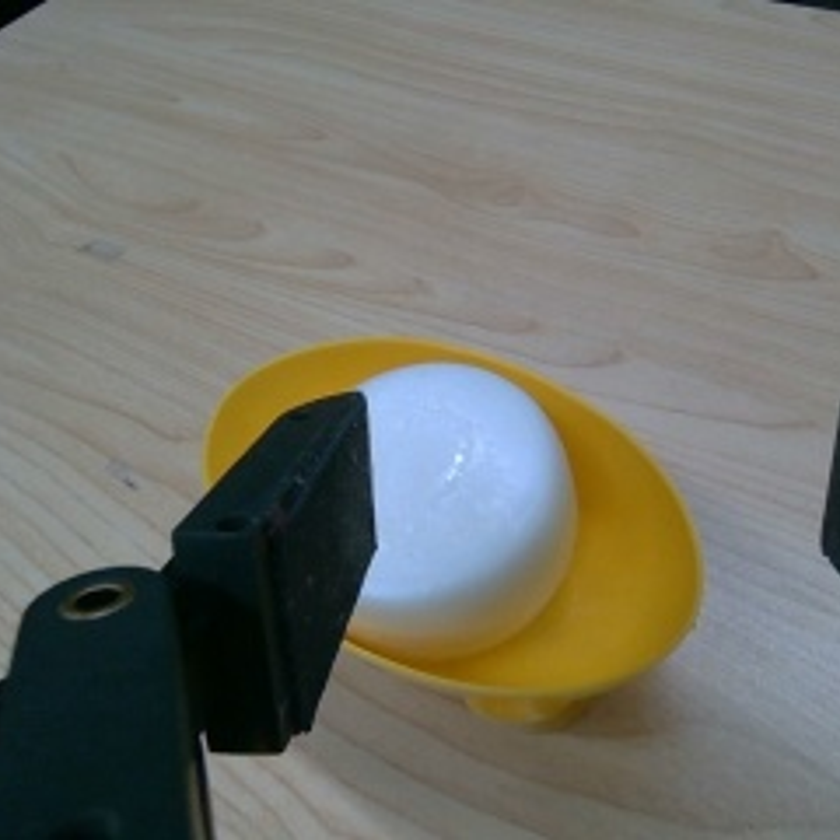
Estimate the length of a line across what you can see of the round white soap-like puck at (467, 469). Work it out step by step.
True size ≈ 6.4 cm
Endpoints: (460, 651), (472, 367)
Apparent size = √((472 − 460)² + (651 − 367)²) = 284 px
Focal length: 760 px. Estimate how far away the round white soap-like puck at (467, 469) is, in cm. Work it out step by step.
Distance from the camera = focal length × true size / apparent size = 760 × 6.4 / 284 = 17.1 cm
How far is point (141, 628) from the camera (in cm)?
6.2
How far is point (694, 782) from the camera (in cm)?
18.0
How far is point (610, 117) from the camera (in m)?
0.336
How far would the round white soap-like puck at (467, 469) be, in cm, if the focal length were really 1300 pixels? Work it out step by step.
Distance from the camera = focal length × true size / apparent size = 1300 × 6.4 / 284 = 29.3 cm
